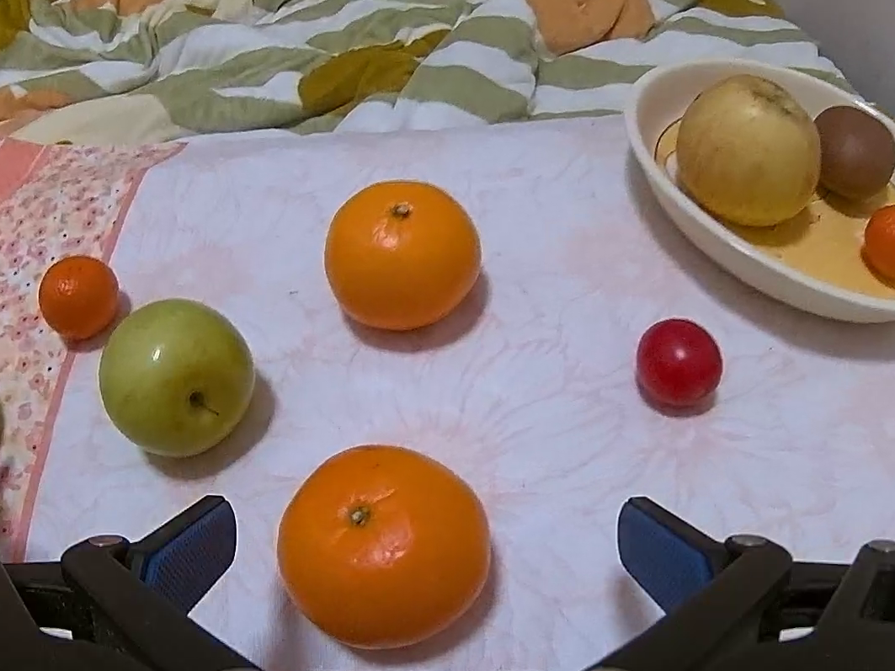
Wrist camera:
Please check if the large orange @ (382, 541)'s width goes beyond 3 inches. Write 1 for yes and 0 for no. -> 0
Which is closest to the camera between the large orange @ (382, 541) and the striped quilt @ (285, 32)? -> large orange
